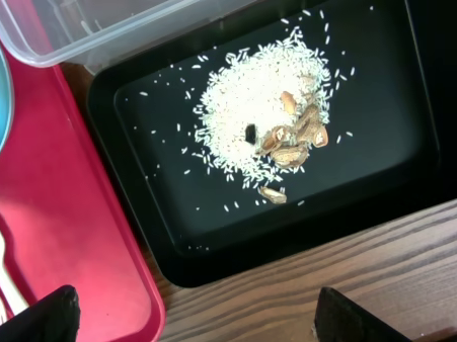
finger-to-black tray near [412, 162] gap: 270 mm.
